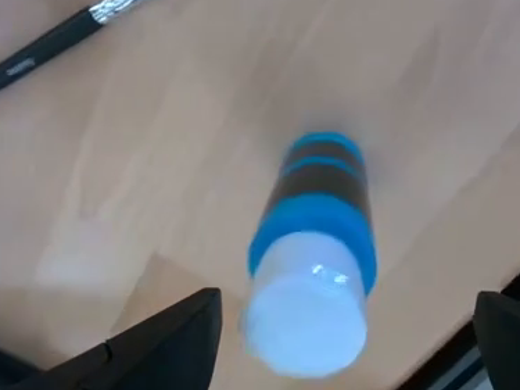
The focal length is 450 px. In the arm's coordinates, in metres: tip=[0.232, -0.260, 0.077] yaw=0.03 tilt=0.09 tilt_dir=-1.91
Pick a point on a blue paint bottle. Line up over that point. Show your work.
Blue paint bottle: pixel (312, 247)
Spot straight below the gripper: (346, 309)
Error right in the picture ≈ -0.008 m
Error up in the picture ≈ 0.018 m
Picture right, in the arm's axes = (cos(yaw), sin(yaw)) = (cos(0.03), sin(0.03)) = (1.000, 0.030)
Picture up, in the arm's axes = (-sin(yaw), cos(yaw)) = (-0.030, 1.000)
Move = error right · picture right + error up · picture up = -0.008 · (1.000, 0.030) + 0.018 · (-0.030, 1.000) = (-0.009, 0.018) m
New position = tip + move = (0.232, -0.260) + (-0.009, 0.018) = (0.223, -0.242) m
Length of the move = √((-0.009)² + 0.018²) = 0.02012 m
Lined up already (within 0.02 m)? 0.02012 ≥ 0.02, so no
